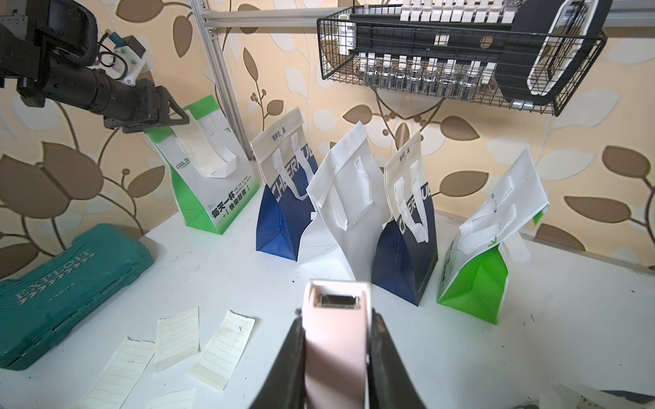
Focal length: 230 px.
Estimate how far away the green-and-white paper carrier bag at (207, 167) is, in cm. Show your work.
Actual span ≈ 20.9 cm
Edges: (172, 187), (242, 149)
Span in the image = √((242 − 172)² + (187 − 149)²) = 80 px
Distance = focal length × actual span / span in the image = 230 × 20.9 / 80 = 60.1 cm
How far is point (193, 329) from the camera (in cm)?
43.5
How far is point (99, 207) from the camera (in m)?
0.573
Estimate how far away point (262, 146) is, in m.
0.404
